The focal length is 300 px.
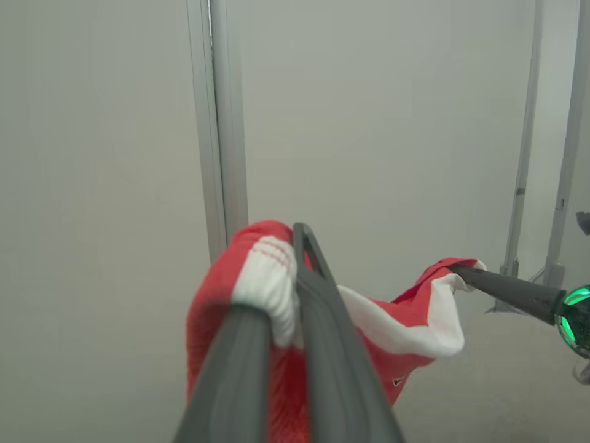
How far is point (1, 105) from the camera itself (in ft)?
0.91

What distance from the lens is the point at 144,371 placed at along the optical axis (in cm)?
39.8

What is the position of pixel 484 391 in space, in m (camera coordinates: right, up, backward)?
(0.257, -0.230, -0.406)

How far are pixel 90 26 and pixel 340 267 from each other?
1.618 ft

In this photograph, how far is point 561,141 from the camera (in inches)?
35.29

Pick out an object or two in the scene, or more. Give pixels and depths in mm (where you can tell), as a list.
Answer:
- metal frame post (224, 122): 406 mm
- garment (393, 332)

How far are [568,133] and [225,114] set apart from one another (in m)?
1.06

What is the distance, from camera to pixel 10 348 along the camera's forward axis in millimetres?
312

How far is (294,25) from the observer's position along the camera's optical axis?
429 millimetres

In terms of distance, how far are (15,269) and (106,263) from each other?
3.32 inches

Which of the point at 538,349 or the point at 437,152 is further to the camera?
the point at 437,152

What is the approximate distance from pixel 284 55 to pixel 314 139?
130 mm

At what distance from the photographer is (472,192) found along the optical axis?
78.0cm

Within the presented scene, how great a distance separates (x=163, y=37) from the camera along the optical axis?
34.6cm

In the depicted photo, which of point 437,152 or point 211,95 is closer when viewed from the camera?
point 211,95

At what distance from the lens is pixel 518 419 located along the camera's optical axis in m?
0.35

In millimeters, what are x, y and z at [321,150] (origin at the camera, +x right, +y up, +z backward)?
(44, 116, -495)

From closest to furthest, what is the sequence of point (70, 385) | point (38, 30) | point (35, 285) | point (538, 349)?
point (38, 30)
point (35, 285)
point (70, 385)
point (538, 349)
